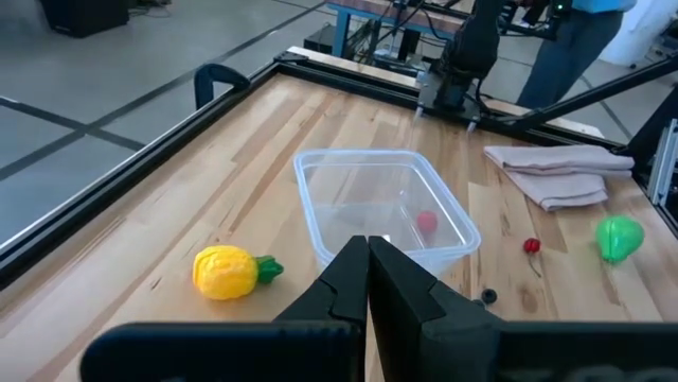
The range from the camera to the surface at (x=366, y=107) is 67.8 centimeters.
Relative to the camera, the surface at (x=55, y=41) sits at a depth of 288.5 centimeters.
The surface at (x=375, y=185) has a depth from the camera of 47.4 centimeters.
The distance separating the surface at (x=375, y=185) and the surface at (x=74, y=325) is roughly 35.1 centimeters.
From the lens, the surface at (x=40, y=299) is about 28.7 centimeters away.
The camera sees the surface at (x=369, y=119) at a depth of 64.0 centimeters.
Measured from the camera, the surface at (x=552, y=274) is 40.9 centimeters away.
